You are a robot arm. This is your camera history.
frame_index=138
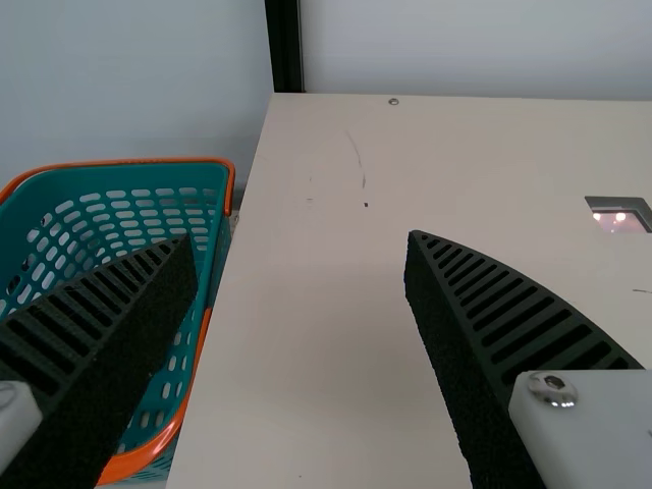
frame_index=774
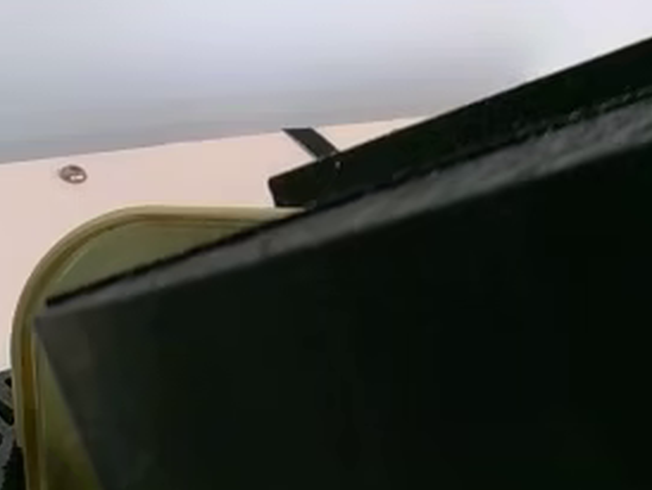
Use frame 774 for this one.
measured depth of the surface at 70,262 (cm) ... 11
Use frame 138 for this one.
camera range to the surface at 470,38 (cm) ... 54
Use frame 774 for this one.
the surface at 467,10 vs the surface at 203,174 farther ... surface at 467,10
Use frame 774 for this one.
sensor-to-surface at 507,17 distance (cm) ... 77
